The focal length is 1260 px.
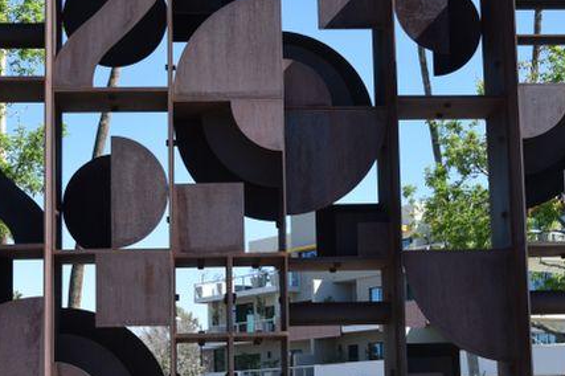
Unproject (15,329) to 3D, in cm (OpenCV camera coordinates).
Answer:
(-218, 115, 1023)

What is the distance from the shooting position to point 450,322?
10.9 meters

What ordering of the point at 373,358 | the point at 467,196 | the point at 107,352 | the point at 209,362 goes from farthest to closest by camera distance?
the point at 209,362 > the point at 373,358 > the point at 467,196 > the point at 107,352

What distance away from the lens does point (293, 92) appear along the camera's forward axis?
1150 cm

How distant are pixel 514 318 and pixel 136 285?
3.29 metres

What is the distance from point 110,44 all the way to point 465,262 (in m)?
3.64

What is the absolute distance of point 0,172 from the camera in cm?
1118

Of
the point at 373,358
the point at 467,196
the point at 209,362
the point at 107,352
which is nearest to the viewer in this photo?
the point at 107,352

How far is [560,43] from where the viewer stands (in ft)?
37.5

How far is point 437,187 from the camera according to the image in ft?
102

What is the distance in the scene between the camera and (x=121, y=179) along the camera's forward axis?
1081 cm

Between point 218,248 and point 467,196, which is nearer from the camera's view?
point 218,248

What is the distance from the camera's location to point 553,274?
32.6 m

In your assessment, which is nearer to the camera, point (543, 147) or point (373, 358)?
point (543, 147)

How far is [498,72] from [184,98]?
2.85 metres

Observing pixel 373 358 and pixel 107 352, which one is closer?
pixel 107 352

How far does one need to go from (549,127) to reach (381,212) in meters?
1.65

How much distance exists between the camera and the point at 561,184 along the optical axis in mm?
11244

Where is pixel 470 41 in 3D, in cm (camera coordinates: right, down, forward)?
(172, -133, 1162)

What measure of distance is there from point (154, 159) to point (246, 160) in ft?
2.78

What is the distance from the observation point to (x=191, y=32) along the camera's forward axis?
38.8 feet

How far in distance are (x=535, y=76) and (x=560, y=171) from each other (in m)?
17.0

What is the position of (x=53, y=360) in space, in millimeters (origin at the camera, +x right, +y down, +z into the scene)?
(-1897, 1431, 10404)
